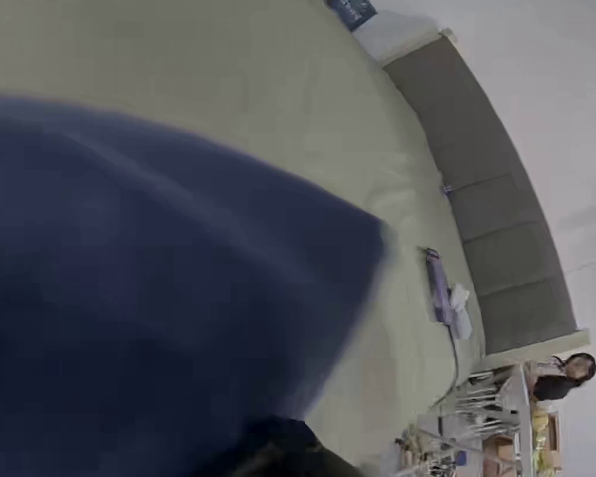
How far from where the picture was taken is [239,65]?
10.74 inches

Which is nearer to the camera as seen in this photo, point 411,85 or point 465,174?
point 465,174

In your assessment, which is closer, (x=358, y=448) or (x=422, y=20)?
(x=358, y=448)

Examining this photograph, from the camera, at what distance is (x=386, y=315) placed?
1.219 ft

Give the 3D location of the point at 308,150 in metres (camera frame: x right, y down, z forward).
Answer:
(0.011, -0.088, 0.327)

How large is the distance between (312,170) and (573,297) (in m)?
0.86

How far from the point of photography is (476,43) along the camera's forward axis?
3.953 ft

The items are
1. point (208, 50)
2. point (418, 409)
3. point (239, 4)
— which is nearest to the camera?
point (208, 50)

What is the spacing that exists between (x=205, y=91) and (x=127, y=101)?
0.08 meters

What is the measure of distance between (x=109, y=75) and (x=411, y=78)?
1.22 m

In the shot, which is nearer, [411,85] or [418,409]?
[418,409]

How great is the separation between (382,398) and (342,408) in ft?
0.27

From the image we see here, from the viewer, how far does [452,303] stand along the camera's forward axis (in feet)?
2.18

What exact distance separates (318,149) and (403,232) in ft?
0.83

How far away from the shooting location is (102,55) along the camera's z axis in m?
0.15

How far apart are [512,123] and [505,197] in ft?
4.29

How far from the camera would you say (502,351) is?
76.9cm

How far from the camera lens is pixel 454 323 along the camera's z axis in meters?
0.65

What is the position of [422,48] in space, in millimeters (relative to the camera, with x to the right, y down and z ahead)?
(485, -761, 1132)

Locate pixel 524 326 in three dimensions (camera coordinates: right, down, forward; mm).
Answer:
(625, 218, 754)

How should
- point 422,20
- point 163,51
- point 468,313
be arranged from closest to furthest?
point 163,51, point 468,313, point 422,20

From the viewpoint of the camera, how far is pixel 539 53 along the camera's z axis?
121.6cm

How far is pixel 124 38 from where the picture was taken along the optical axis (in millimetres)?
169
